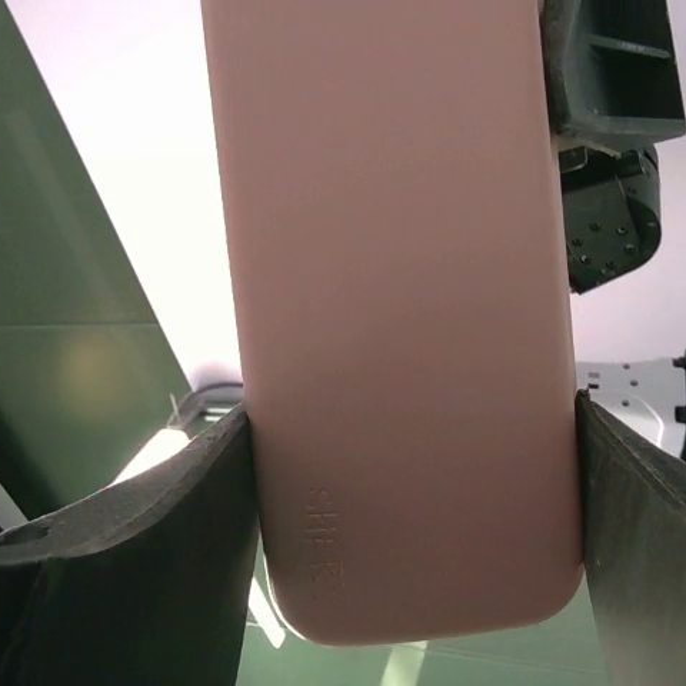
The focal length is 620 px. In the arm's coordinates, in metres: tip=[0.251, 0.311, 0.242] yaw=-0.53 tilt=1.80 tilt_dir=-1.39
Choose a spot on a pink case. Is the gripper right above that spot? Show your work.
Pink case: pixel (388, 156)
Spot straight below the gripper: right of the image
Offset right in the image ≈ -0.027 m
Offset up in the image ≈ -0.055 m
Image right, in the arm's axes = (cos(yaw), sin(yaw)) = (cos(-0.53), sin(-0.53)) = (0.863, -0.506)
Image up, in the arm's axes = (-sin(yaw), cos(yaw)) = (0.506, 0.863)
Move = offset right × image right + offset up × image up = -0.027 × (0.863, -0.506) + (-0.055) × (0.506, 0.863) = (-0.051, -0.034) m
New position = tip + move = (0.251, 0.311) + (-0.051, -0.034) = (0.200, 0.277) m
Length of the move = √((-0.051)² + (-0.034)²) = 0.061 m
Lined up (within 0.02 m)? 0.061 ≥ 0.02, so no
